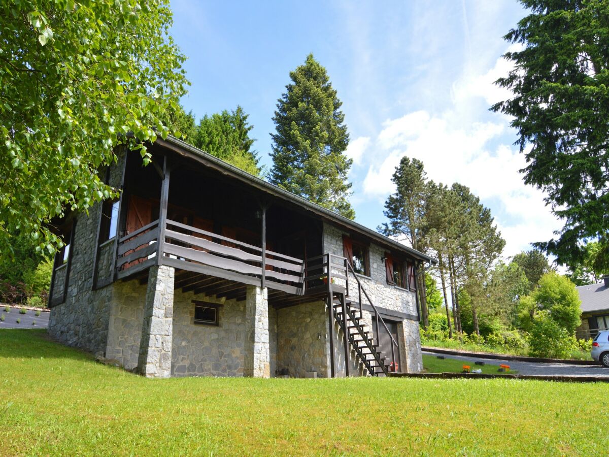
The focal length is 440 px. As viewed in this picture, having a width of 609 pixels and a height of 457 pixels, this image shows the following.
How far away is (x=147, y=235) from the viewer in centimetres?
1084

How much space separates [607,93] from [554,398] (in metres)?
12.9

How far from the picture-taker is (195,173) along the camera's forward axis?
532 inches

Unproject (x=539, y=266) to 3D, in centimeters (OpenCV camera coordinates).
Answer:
(2785, 454, 5231)

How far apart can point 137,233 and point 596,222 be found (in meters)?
15.3

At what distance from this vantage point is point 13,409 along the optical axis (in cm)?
546

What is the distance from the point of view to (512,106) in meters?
19.2

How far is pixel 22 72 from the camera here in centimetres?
566

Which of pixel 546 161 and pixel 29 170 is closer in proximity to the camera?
pixel 29 170

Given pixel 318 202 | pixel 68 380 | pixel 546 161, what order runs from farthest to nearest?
1. pixel 318 202
2. pixel 546 161
3. pixel 68 380

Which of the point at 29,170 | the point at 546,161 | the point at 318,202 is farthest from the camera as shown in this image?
the point at 318,202

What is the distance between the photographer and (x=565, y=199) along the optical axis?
1691cm

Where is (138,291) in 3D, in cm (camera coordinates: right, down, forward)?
(-452, 172, 1205)

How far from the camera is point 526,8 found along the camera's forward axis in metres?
18.9

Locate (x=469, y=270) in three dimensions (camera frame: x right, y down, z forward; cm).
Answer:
(1282, 330, 3441)

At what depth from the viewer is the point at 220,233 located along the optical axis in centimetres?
1489

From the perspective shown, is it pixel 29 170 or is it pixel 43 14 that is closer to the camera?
pixel 43 14

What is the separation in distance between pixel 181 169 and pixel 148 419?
8829 millimetres

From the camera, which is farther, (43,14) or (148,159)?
(148,159)

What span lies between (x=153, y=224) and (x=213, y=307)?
4.20m

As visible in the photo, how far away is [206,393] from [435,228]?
29212mm

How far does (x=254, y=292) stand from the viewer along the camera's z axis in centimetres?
1248

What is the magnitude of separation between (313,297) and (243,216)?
3.82 m
